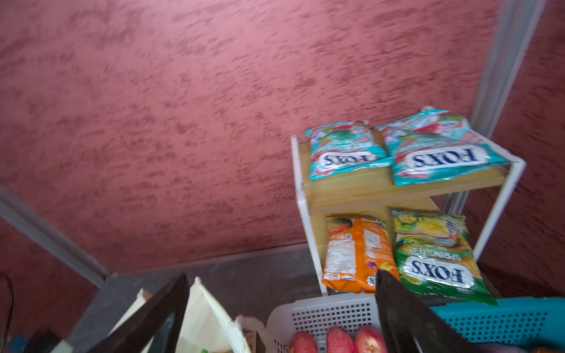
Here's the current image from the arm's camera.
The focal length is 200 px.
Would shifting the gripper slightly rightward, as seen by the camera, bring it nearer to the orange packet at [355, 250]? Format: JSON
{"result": "yes"}

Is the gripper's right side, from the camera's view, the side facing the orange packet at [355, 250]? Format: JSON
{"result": "yes"}

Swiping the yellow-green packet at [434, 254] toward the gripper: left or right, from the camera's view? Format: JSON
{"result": "left"}

